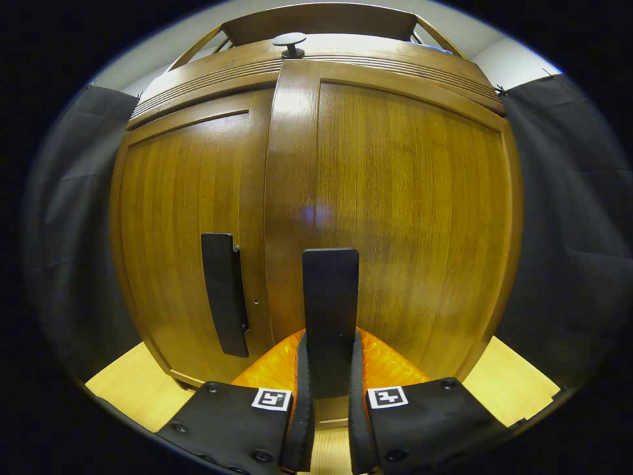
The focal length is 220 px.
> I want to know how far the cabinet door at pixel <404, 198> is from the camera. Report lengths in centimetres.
16.4 cm.
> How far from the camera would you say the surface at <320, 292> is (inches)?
4.4 in.
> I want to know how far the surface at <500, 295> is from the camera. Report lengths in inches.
7.1 in.
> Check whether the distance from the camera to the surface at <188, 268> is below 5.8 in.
No.
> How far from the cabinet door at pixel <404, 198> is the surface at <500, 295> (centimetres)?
20.0 cm.
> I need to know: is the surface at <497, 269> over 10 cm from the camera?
Yes.
